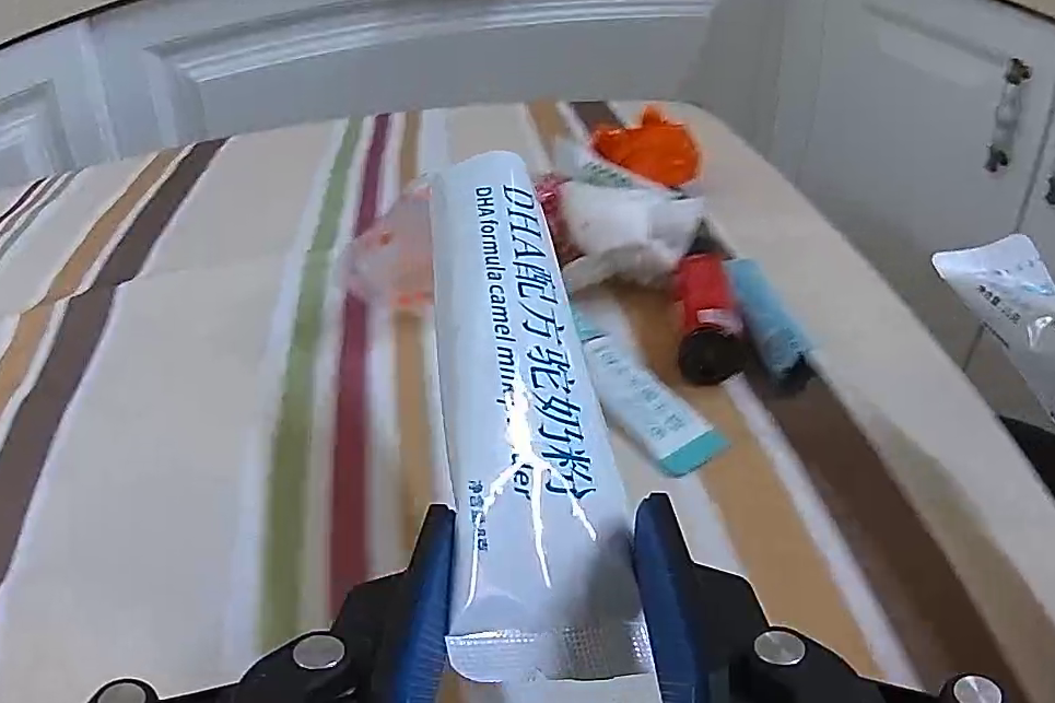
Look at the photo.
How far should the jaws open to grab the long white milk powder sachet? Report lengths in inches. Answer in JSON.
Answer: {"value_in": 1.2}
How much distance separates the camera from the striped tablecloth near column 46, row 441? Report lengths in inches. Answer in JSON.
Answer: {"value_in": 7.9}
